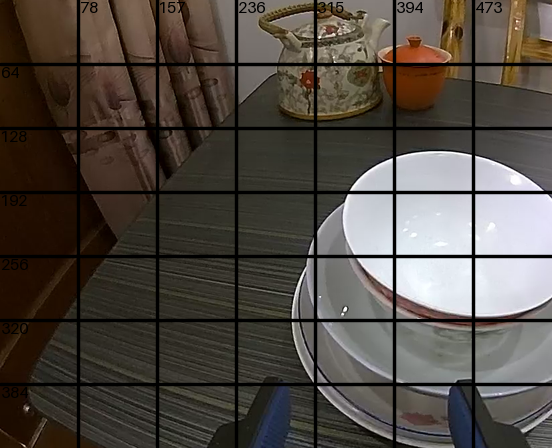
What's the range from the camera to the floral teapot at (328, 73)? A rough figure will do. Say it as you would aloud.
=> Forty-four centimetres.
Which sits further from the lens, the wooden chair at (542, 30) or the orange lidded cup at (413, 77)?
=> The wooden chair.
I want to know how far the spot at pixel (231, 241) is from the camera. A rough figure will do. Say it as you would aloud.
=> Thirty-four centimetres.
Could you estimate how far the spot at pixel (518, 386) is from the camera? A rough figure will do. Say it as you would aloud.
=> Thirteen centimetres.
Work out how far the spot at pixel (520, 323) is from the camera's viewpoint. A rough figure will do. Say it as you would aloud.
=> Fourteen centimetres.
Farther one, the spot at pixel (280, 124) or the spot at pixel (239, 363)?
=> The spot at pixel (280, 124).
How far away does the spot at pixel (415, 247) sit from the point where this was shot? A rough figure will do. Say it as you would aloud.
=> Eighteen centimetres.
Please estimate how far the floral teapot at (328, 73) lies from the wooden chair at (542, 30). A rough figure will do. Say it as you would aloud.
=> Forty-four centimetres.
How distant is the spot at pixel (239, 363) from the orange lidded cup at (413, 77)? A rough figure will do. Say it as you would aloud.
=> Thirty-six centimetres.
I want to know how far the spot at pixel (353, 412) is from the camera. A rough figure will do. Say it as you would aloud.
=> Seventeen centimetres.
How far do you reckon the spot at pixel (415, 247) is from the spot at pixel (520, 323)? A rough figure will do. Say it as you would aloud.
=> Six centimetres.
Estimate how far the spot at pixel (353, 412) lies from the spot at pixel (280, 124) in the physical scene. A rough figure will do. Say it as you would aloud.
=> Thirty-eight centimetres.
